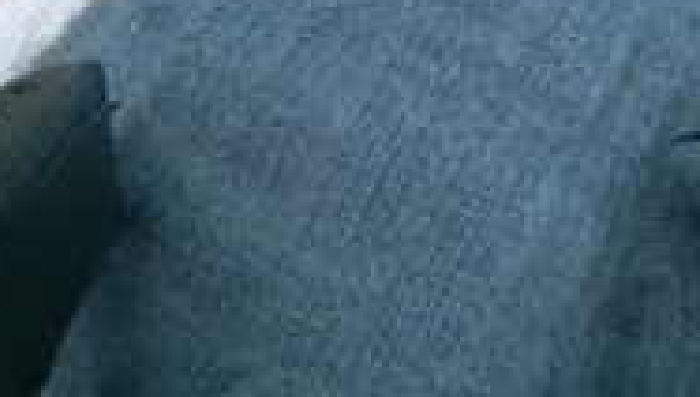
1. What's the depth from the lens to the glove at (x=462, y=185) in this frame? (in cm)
Estimated at 9.7 centimetres.
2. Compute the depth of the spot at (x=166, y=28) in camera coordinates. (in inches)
Looks like 4.0 inches.
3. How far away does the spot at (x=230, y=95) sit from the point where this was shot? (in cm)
Depth: 9.8 centimetres.
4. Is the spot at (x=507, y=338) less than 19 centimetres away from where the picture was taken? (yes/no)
Yes.
